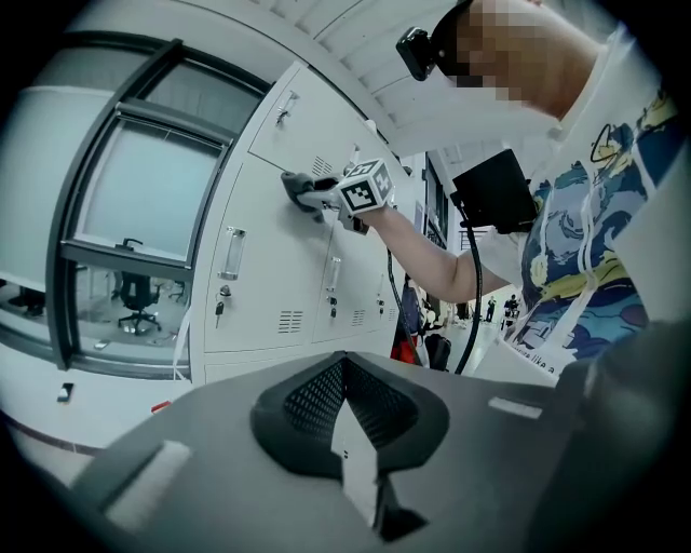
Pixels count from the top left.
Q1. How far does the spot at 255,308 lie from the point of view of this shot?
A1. It's roughly 34.6 cm from the lens.

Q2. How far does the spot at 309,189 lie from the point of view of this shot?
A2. It's roughly 33.5 cm from the lens.

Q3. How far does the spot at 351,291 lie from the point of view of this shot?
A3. It's roughly 57.8 cm from the lens.

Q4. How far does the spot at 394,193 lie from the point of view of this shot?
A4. It's roughly 75.5 cm from the lens.

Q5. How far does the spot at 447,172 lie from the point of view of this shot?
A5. It's roughly 389.8 cm from the lens.

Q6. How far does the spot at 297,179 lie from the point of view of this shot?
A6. It's roughly 30.0 cm from the lens.

